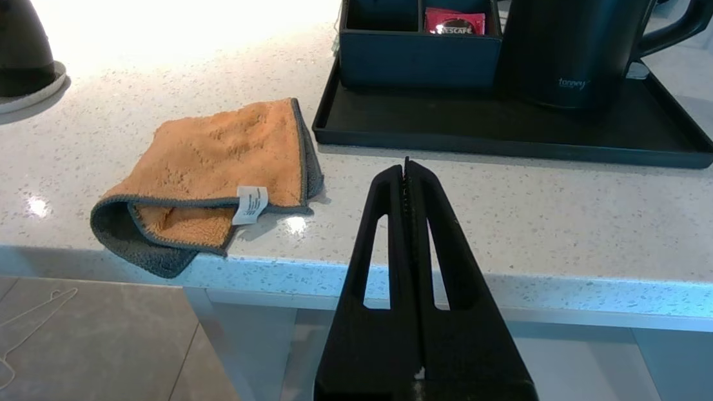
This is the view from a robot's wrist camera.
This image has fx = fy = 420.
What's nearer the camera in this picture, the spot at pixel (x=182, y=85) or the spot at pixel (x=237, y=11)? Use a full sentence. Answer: In the comparison between the spot at pixel (x=182, y=85) and the spot at pixel (x=237, y=11), the closer to the camera is the spot at pixel (x=182, y=85).
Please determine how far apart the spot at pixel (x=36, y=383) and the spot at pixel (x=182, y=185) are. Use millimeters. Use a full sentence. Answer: From the spot at pixel (x=36, y=383) to the spot at pixel (x=182, y=185) it is 1173 millimetres.
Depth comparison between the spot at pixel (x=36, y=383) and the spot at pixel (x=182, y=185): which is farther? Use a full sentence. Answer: Of the spot at pixel (x=36, y=383) and the spot at pixel (x=182, y=185), the one sitting further away is the spot at pixel (x=36, y=383).
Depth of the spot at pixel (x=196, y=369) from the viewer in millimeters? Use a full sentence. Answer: The depth at the spot at pixel (x=196, y=369) is 1104 millimetres.
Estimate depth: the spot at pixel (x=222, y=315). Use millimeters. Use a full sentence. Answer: The image puts the spot at pixel (x=222, y=315) at a depth of 355 millimetres.
